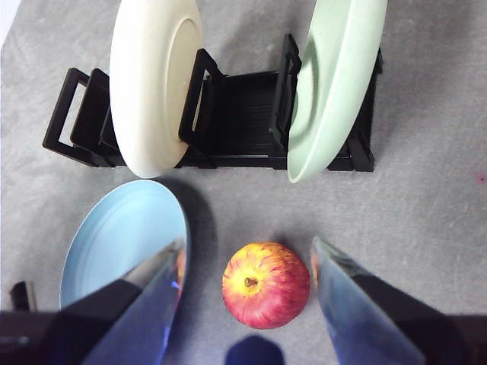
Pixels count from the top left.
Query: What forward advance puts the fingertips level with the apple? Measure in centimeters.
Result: About 10.5 cm.
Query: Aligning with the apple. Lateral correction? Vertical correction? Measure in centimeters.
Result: Move the gripper 1.3 cm right and 10.0 cm down.
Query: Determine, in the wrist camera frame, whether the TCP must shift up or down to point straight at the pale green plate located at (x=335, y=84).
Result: Should be up.
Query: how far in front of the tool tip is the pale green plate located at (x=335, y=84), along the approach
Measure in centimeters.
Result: About 7.6 cm, forward only.
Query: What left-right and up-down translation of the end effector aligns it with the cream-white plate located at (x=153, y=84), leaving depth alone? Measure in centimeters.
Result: 7.4 cm left and 4.6 cm up.
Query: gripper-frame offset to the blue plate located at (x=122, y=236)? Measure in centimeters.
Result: The hand-frame displacement from the fingertips to the blue plate located at (x=122, y=236) is 16.0 cm left, 15.1 cm down and 26.6 cm forward.
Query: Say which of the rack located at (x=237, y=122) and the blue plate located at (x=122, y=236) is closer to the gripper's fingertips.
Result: Looks like the rack.
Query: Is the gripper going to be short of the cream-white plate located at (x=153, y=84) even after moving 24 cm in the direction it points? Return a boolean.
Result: False
